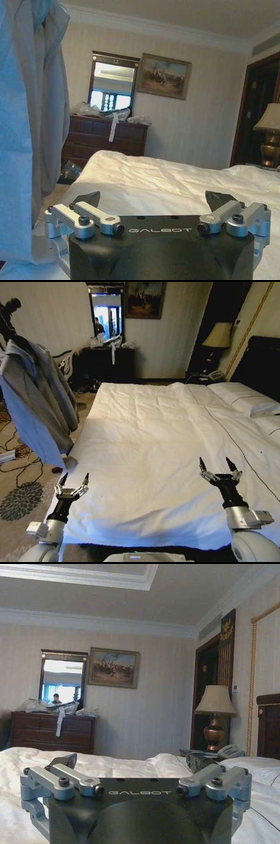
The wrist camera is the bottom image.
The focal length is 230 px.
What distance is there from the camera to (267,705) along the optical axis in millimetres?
2013

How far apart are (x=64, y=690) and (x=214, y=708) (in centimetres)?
232.7

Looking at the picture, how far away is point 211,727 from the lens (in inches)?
100.26

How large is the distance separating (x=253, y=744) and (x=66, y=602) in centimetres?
303.0

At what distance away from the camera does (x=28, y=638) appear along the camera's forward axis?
3584 mm

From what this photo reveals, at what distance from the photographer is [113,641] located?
3.790m

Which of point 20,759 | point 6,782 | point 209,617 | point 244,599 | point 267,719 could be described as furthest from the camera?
point 209,617

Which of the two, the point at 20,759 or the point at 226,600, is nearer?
the point at 20,759

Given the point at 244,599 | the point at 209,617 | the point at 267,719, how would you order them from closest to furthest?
the point at 267,719
the point at 244,599
the point at 209,617

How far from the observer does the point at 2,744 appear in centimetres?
311.2

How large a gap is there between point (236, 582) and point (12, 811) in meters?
3.022

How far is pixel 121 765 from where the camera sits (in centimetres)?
153.3

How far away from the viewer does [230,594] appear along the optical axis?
2.858 m

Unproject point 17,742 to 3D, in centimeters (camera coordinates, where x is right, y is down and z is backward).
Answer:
(-171.6, 53.5, -304.2)

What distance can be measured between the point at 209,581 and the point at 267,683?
137.2 centimetres

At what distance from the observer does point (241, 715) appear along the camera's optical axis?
8.188 feet

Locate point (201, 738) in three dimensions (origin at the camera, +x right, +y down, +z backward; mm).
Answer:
(968, 548, -3740)

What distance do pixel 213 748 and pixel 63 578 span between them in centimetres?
264.7

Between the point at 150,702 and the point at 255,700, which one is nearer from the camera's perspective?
the point at 255,700

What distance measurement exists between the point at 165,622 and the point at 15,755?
3197 millimetres

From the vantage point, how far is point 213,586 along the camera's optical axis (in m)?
2.766

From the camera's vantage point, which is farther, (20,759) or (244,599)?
(244,599)

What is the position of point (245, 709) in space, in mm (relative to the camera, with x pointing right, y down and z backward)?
(1083, 58, -2446)
